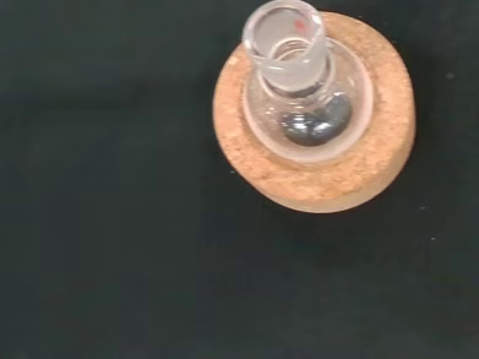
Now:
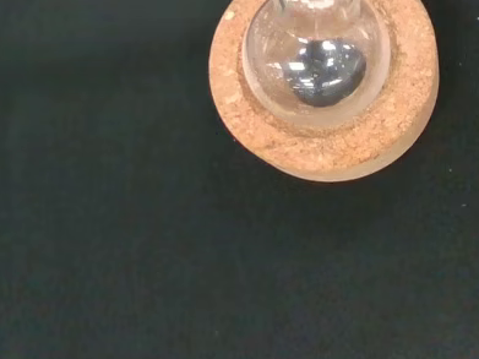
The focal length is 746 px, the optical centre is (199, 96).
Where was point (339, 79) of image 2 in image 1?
[328, 121]
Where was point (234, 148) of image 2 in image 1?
[233, 179]
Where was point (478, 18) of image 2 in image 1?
[450, 75]
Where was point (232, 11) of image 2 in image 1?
[235, 57]
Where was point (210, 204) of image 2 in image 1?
[209, 230]
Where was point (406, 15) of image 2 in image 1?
[387, 68]
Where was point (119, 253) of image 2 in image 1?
[124, 272]
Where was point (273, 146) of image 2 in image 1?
[268, 177]
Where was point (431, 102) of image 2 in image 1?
[408, 144]
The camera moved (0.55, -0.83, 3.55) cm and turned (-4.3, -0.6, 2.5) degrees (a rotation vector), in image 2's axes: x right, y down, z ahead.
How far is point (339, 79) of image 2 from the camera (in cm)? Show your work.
In image 1: (328, 121)
Lens distortion: small
Without the rotation = (328, 121) rotated by (4.3, 0.6, -2.5) degrees = (336, 59)
Parallax in y = 59 - 79 = -20 px
Pixels from centre = 59 - 96 = -37 px
Depth = (focal length * move down - pixels from centre * move ahead) / parallax = (746 * (-0.83) - (-37) * 3.55) / (-20) = (-619.18 - (-131.35)) / (-20) = -487.83 / (-20) = 24.4 cm
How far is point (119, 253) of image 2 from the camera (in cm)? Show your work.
In image 1: (124, 272)
Lens distortion: small
Without the rotation = (124, 272) rotated by (4.3, 0.6, -2.5) degrees = (139, 217)
Parallax in y = 217 - 253 = -36 px
Pixels from centre = 217 - 96 = 121 px
Depth = (focal length * move down - pixels from centre * move ahead) / parallax = (746 * (-0.83) - 121 * 3.55) / (-36) = (-619.18 - 429.55) / (-36) = -1048.73 / (-36) = 29.1 cm
